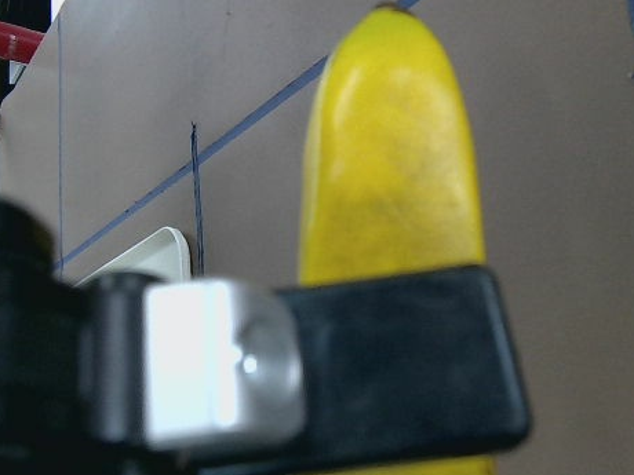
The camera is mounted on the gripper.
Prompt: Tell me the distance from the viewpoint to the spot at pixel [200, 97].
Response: 59.6 centimeters from the camera.

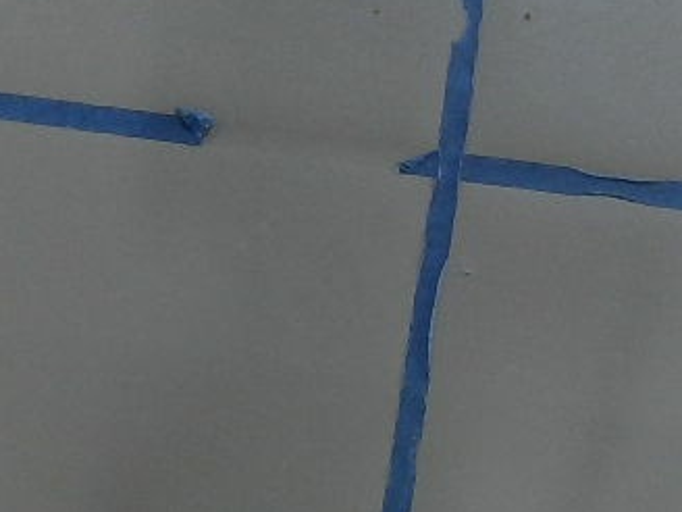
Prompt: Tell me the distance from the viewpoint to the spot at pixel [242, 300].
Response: 35.1 centimeters from the camera.

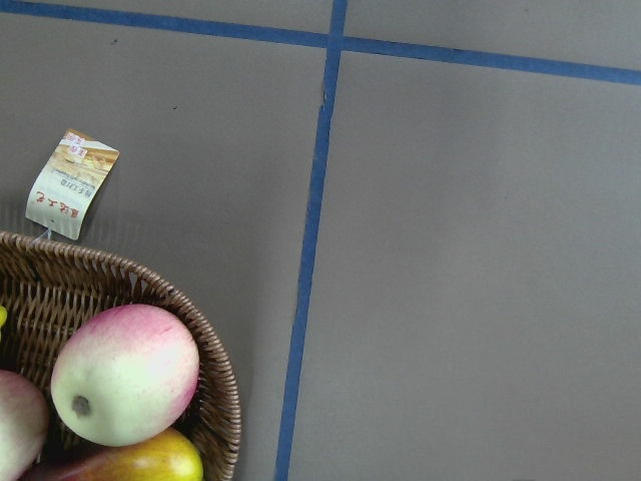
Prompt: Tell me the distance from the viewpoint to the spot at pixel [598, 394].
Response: 33.5 centimeters from the camera.

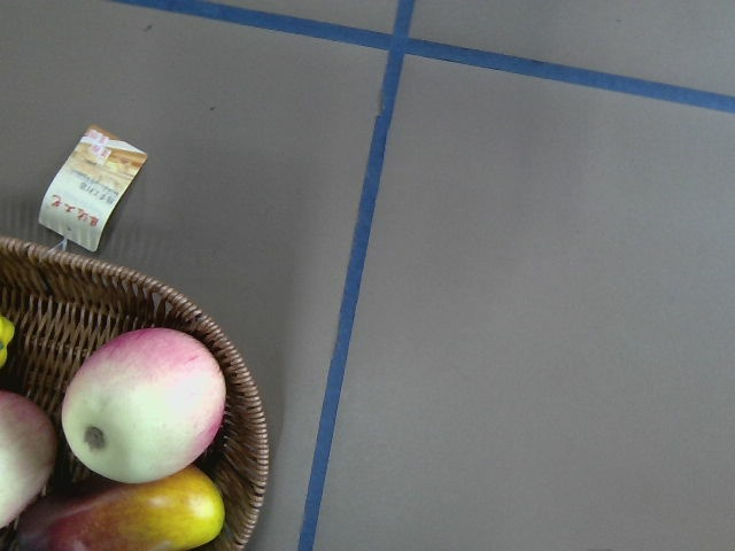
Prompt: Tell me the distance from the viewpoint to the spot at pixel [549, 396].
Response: 34.8 centimeters from the camera.

